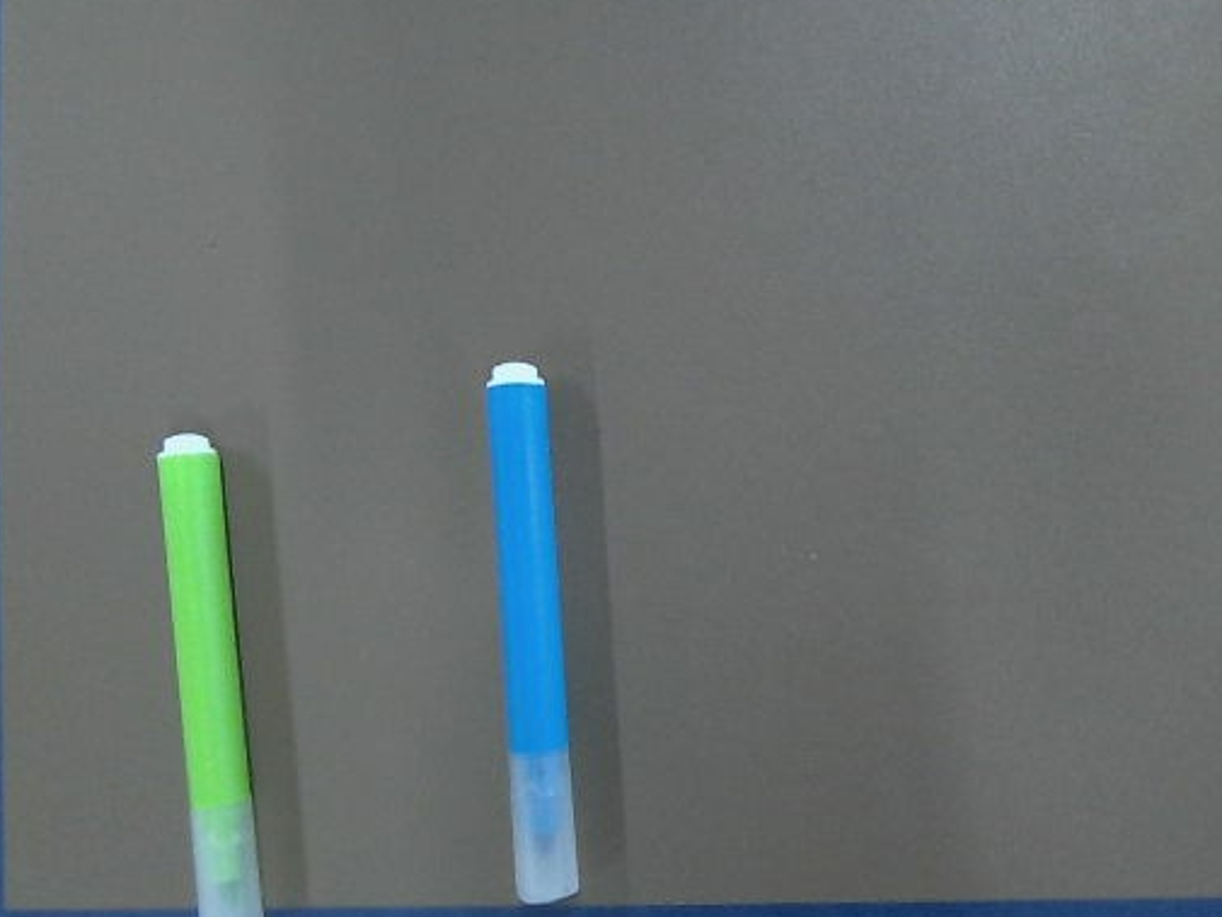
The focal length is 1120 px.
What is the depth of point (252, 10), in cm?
32.4
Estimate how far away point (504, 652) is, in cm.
29.2
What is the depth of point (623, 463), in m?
0.292
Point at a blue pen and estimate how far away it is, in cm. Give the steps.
Pixel: (516, 393)
Edges: (516, 363), (548, 901)
Size in pixels = √((548 - 516)² + (901 - 363)²) = 539 px
Real size ≈ 13.4 cm
Distance from the camera = focal length · real size / size in pixels = 1120 · 13.4 / 539 = 27.8 cm
